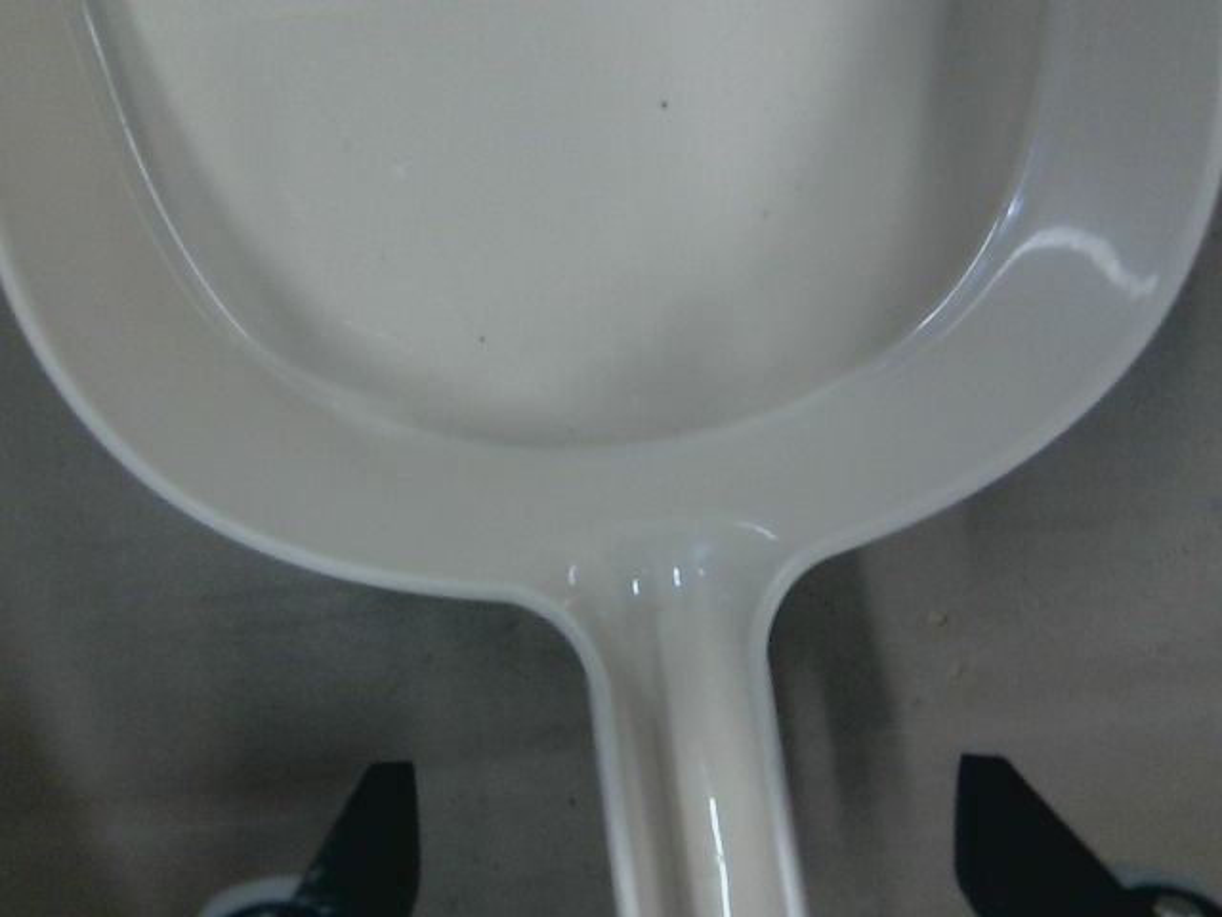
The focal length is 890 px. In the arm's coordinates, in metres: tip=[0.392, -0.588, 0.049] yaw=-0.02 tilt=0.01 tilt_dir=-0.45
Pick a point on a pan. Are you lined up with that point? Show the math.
Pan: at (587, 314)
Spot straight below the gripper: (666, 692)
Offset right in the image ≈ -0.016 m
Offset up in the image ≈ 0.086 m
Image right, in the arm's axes = (cos(yaw), sin(yaw)) = (cos(-0.02), sin(-0.02)) = (1.000, -0.020)
Image up, in the arm's axes = (-sin(yaw), cos(yaw)) = (0.020, 1.000)
Move = offset right × image right + offset up × image up = -0.016 × (1.000, -0.020) + 0.086 × (0.020, 1.000) = (-0.014, 0.086) m
New position = tip + move = (0.392, -0.588) + (-0.014, 0.086) = (0.378, -0.502) m
Length of the move = √((-0.014)² + 0.086²) = 0.087 m
Lined up (within 0.02 m)? 0.087 ≥ 0.02, so no
